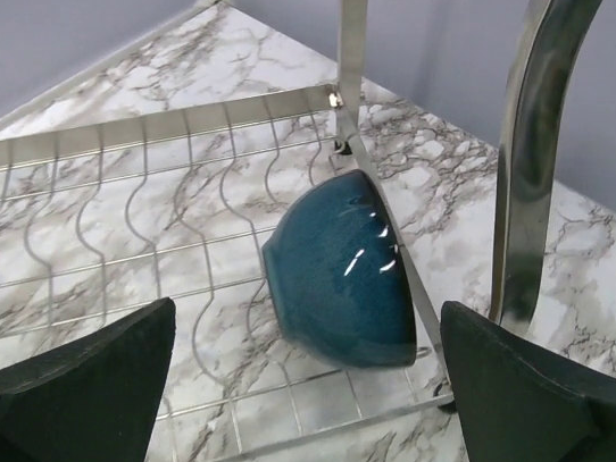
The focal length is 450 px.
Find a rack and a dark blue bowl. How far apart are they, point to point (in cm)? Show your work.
Rack: at (92, 221), depth: about 41.0 cm
Dark blue bowl: at (335, 269), depth: about 22.1 cm
Difference across the image: about 22.5 cm
Depth difference = 41.0 - 22.1 = 18.9 cm
Distance = sqrt(difference across the image^2 + depth difference^2) = sqrt(22.5^2 + 18.9^2) = 29.4 cm
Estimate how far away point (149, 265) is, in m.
0.39
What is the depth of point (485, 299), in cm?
37.4
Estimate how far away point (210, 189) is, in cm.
43.1
